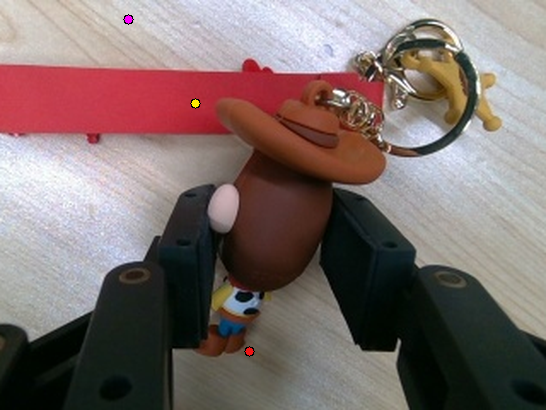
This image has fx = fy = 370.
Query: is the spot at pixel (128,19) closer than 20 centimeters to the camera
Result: yes
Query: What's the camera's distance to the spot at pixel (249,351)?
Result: I'd estimate 11.4 centimeters.
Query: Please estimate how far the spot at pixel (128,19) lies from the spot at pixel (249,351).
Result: approx 10.3 centimeters
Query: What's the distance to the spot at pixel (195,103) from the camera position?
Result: About 9.6 centimeters.
